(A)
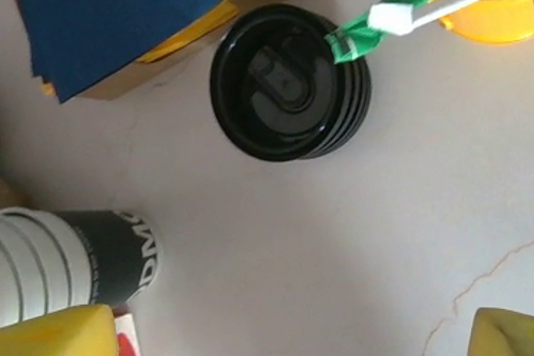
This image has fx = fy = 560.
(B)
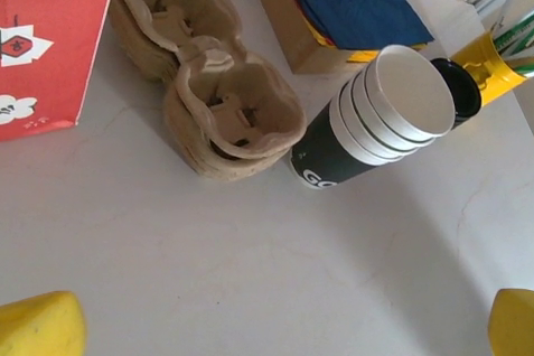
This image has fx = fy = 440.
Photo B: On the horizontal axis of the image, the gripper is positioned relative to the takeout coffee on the left.
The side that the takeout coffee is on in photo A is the left.
